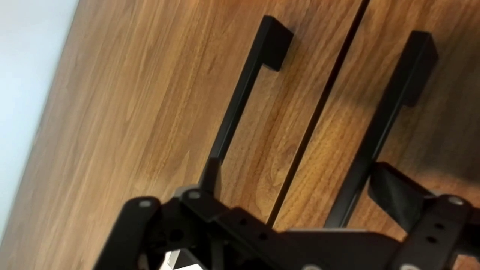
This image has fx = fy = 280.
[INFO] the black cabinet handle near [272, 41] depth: 21 centimetres
